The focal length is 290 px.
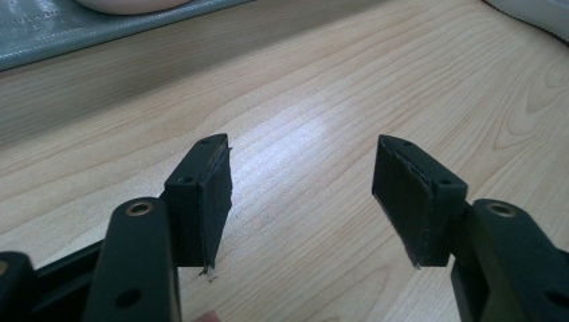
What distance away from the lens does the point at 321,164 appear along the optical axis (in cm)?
17.4

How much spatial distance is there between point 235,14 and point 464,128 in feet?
0.631

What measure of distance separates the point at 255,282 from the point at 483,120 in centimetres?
21.8

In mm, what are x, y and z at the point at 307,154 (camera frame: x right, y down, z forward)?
(14, -4, 174)

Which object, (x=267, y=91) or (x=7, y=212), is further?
(x=267, y=91)

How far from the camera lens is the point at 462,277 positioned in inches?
2.80

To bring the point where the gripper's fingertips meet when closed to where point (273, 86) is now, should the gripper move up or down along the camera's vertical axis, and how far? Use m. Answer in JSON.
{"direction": "up", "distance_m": 0.044}

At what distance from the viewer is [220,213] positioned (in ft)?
0.320

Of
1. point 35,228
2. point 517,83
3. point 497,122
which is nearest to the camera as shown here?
point 35,228

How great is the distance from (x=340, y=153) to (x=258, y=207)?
0.063m

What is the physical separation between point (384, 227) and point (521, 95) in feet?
0.680

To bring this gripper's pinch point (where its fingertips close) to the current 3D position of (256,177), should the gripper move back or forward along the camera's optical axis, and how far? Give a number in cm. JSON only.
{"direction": "forward", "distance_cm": 5.2}

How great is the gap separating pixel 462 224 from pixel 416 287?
0.098 m

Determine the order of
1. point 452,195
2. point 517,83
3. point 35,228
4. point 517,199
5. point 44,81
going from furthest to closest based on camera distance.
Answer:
point 517,83 → point 517,199 → point 44,81 → point 35,228 → point 452,195

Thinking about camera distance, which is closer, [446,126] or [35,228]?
[35,228]

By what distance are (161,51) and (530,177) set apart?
27.5 centimetres

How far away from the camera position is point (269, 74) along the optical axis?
0.194 m

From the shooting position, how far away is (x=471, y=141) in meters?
0.217

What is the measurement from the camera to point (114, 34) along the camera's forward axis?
172 mm

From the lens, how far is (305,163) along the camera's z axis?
0.172m

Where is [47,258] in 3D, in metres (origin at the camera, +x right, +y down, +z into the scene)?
(-0.098, 0.040, 0.120)

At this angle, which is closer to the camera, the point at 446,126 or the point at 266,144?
the point at 266,144

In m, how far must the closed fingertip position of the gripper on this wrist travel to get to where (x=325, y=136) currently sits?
0.080

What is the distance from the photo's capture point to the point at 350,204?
167 mm

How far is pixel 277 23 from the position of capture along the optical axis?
0.716 ft

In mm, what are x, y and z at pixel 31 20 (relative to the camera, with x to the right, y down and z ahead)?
(-141, -78, 161)

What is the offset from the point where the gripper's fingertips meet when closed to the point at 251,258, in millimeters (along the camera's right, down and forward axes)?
(-21, 51, 33)
